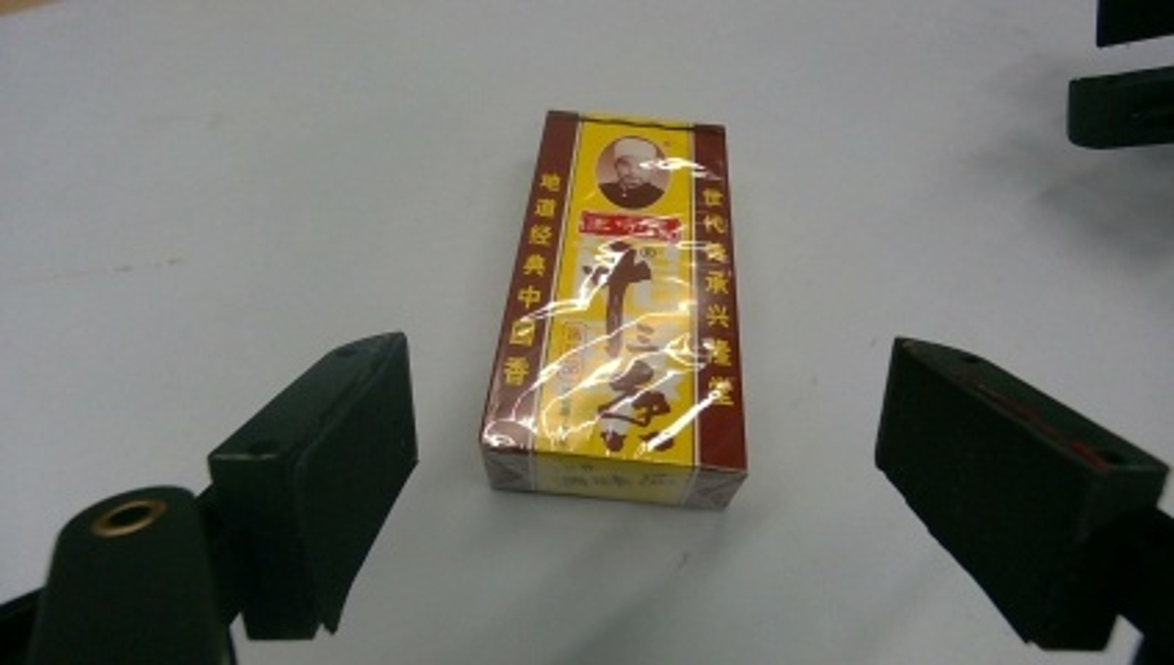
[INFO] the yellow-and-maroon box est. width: 5.8 centimeters
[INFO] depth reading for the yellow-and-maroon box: 13.2 centimeters
